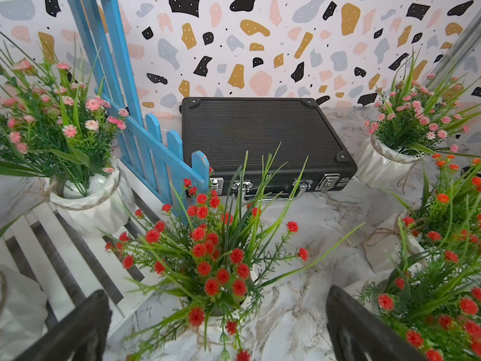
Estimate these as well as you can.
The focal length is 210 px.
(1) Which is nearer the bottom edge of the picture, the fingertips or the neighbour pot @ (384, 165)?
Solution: the fingertips
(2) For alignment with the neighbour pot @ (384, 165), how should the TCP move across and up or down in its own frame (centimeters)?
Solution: right 28.7 cm; down 6.4 cm
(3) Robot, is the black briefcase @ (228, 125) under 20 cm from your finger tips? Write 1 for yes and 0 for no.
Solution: 0
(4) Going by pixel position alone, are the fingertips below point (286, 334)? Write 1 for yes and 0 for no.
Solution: 0
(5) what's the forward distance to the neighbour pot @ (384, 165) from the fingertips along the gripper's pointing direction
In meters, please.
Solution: 0.274 m
